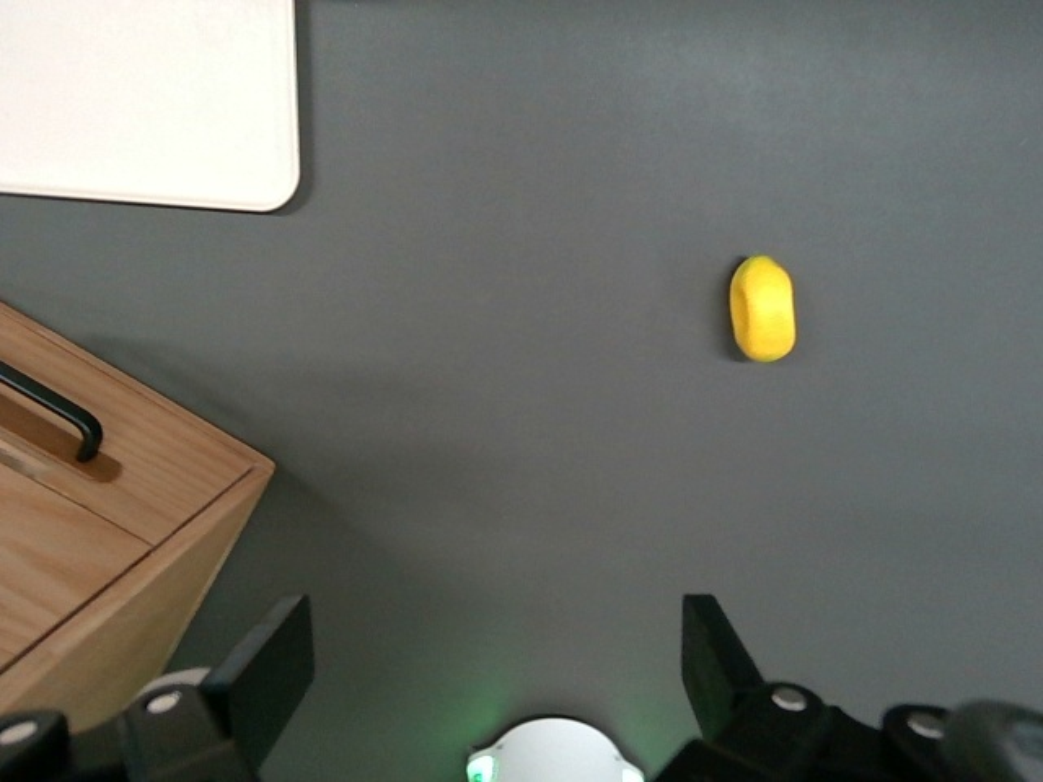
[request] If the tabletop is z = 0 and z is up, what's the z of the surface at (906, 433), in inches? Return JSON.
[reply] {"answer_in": 0.0}
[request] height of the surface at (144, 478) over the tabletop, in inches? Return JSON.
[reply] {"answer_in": 4.5}
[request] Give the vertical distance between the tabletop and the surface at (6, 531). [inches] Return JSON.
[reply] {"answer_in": 8.4}
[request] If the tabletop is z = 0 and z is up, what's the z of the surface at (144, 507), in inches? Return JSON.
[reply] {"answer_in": 5.5}
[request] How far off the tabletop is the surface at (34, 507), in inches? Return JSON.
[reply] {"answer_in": 7.3}
